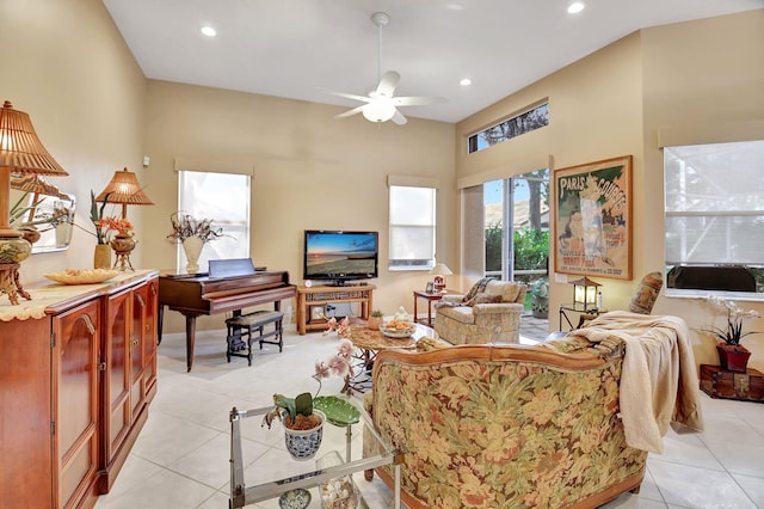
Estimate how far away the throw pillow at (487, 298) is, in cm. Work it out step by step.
Edges: (475, 298), (502, 297)
Actual size ≈ 35.1 cm
Apparent size = sqrt((502 - 475)^2 + (298 - 297)^2) = 27 px
Focal length ≈ 360 px
Depth = focal length * actual size / apparent size = 360 * 35.1 / 27 = 468.0 cm
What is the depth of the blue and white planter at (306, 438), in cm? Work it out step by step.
Edges: (313, 410), (313, 457)
Actual size ≈ 19.2 cm
Apparent size = 457 - 410 = 47 px
Depth = focal length * actual size / apparent size = 360 * 19.2 / 47 = 147.1 cm
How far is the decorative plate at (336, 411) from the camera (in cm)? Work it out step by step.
Edges: (313, 403), (360, 418)
Actual size ≈ 24.9 cm
Apparent size = sqrt((360 - 313)^2 + (418 - 403)^2) = 49 px
Depth = focal length * actual size / apparent size = 360 * 24.9 / 49 = 182.9 cm
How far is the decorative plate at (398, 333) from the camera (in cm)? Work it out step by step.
Edges: (382, 330), (415, 330)
Actual size ≈ 29.0 cm
Apparent size = 415 - 382 = 33 px
Depth = focal length * actual size / apparent size = 360 * 29.0 / 33 = 316.4 cm
